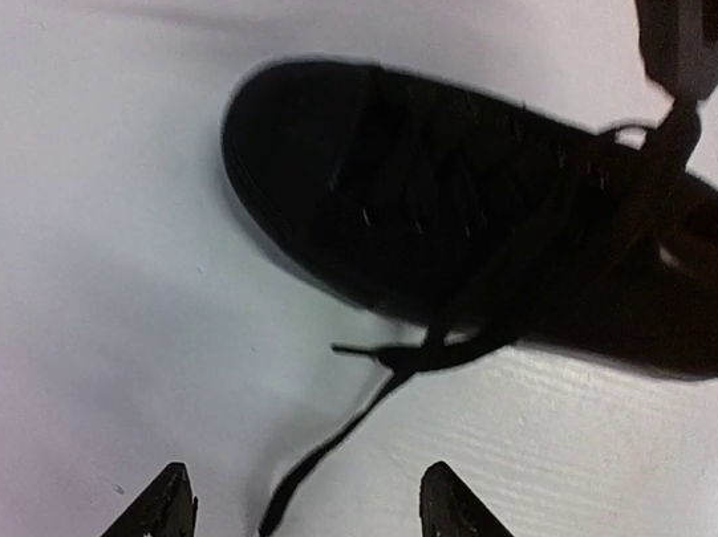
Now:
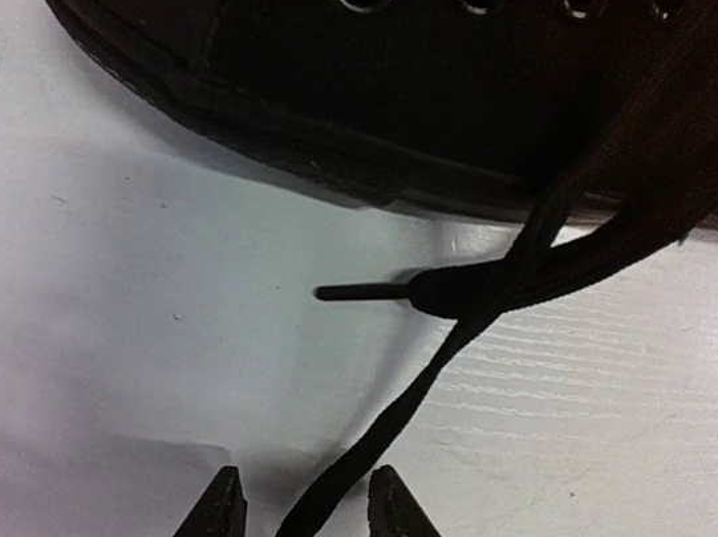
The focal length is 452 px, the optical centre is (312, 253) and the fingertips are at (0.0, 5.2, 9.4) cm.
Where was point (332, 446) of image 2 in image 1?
[321, 431]
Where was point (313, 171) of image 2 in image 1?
[340, 287]
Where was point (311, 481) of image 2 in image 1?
[308, 449]
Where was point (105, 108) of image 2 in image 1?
[236, 226]
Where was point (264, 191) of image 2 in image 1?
[314, 292]
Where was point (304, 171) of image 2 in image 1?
[336, 286]
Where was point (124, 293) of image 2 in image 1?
[225, 330]
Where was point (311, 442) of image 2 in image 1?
[310, 426]
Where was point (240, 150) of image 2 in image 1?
[310, 272]
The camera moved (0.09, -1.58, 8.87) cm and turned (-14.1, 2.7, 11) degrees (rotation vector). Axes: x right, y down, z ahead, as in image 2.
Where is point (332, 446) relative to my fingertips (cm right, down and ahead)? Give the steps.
Match in image 1: (321, 431)
Lens distortion: small
Without the rotation = (321, 431) rotated by (14.1, -2.7, -11) degrees = (321, 310)
Parallax in y = 310 - 446 = -136 px
Pixels from centre = 310 - 253 = 57 px
Depth = (focal length * move down - pixels from centre * move ahead) / parallax = (452 * (-1.58) - 57 * 8.87) / (-136) = (-714.16 - 505.59) / (-136) = -1219.75 / (-136) = 9.0 cm
Right of the camera: about 0.4 cm
Down from the camera: about 4.1 cm
From the fingertips = (right, down, depth) - fingertips = (0.4, 4.1, 9.0) - (0.0, 5.2, 9.4) = (0.4, -1.1, -0.4) cm
Between the fingers? maybe
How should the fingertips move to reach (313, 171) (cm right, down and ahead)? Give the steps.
Match in image 1: (340, 287)
Lens distortion: small
Without the rotation = (340, 287) rotated by (14.1, -2.7, -11) degrees = (314, 172)
Parallax in x = 314 - 313 = 1 px, too small to triangulate
Estimated depth: about 7.5 cm
Right of the camera = (x - centre x) * depth / focal length = (313 - 312) * 7.5 / 452 = 0.0 cm
Down from the camera = (y - centre y) * depth / focal length = (171 - 253) * 7.5 / 452 = -1.4 cm
From the fingertips = (right, down, depth) - fingertips = (0.0, -1.4, 7.5) - (0.0, 5.2, 9.4) = (0.0, -6.6, -1.9) cm
Between the fingers? no
